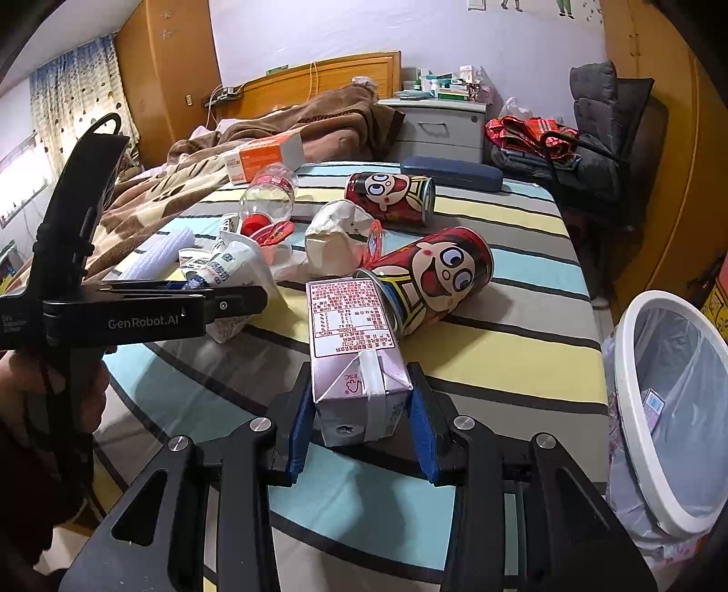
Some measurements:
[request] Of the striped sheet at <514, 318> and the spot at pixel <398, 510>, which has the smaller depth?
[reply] The spot at pixel <398, 510>
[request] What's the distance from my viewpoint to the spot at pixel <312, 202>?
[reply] 34.1 cm
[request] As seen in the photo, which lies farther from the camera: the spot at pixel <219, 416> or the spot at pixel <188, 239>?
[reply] The spot at pixel <188, 239>
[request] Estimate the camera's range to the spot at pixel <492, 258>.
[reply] 16.8 cm
